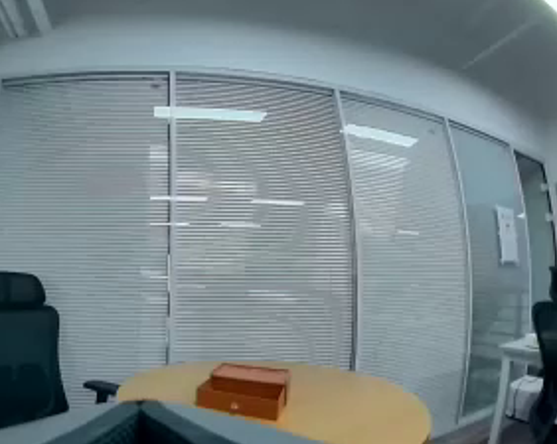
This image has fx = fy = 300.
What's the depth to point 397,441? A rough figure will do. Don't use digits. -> Sixty-six centimetres.
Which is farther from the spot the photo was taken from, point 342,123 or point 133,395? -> Point 342,123.
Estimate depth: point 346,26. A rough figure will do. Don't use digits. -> Two hundred forty-two centimetres.
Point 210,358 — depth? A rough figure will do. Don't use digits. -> One hundred forty-six centimetres.
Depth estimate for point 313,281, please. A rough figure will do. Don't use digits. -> One hundred seventy-nine centimetres.
